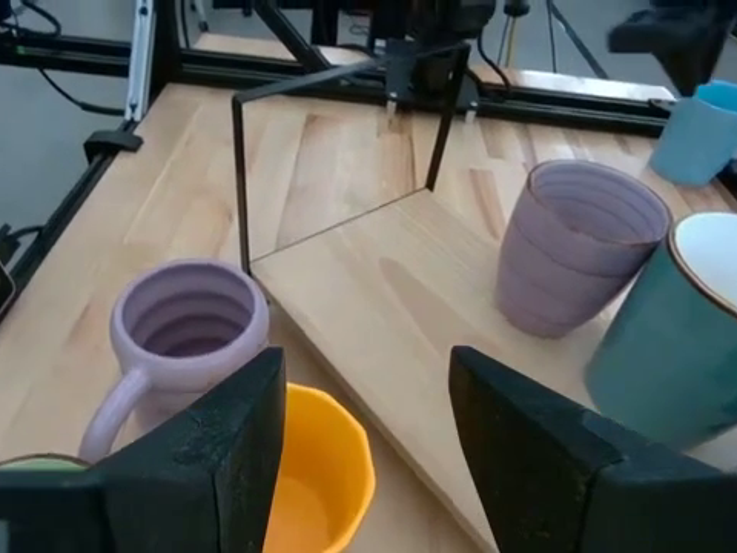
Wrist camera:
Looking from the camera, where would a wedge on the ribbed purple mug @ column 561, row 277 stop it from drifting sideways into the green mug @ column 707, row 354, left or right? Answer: Right.
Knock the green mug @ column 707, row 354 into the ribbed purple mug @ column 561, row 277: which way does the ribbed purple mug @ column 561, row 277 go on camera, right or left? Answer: Left.
